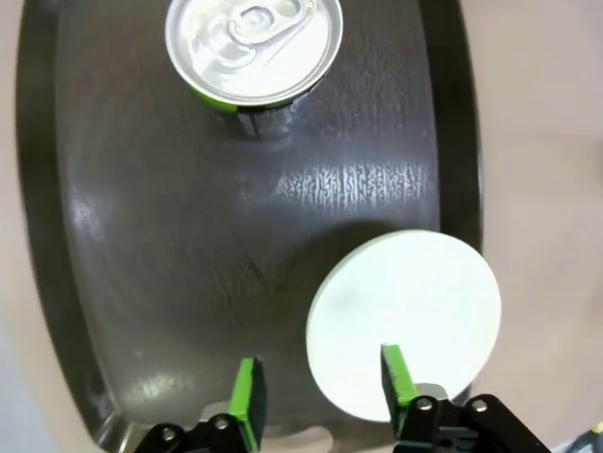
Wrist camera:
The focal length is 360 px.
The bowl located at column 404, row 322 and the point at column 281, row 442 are 148 mm apart.
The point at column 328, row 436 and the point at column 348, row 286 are 146 mm apart.
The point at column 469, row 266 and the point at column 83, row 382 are 274 mm apart.
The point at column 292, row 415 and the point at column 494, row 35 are 317 mm apart.
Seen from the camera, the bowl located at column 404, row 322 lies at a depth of 182 mm.
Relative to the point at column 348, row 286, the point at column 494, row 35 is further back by 36 mm.
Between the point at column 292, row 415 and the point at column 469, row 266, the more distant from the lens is the point at column 292, row 415.
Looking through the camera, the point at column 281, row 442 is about 244 mm away.
